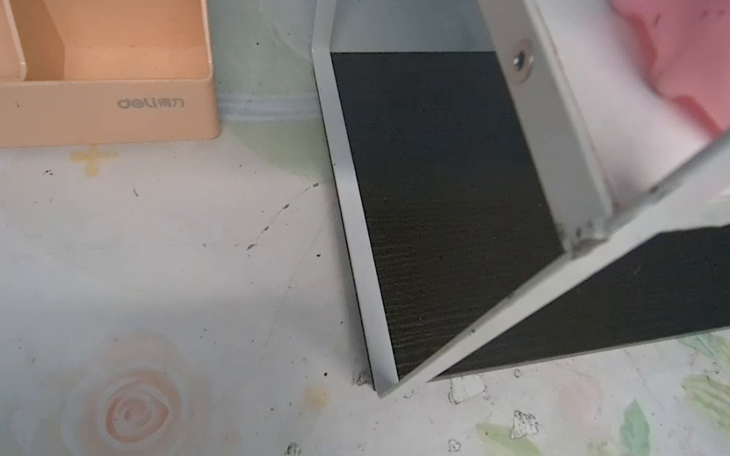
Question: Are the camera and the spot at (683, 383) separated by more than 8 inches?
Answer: Yes

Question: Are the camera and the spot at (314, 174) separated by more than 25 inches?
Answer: No

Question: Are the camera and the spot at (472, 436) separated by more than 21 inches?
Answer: No

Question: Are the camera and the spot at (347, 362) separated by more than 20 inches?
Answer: No

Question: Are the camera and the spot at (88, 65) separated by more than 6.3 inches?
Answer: Yes

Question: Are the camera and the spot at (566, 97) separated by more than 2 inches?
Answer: Yes

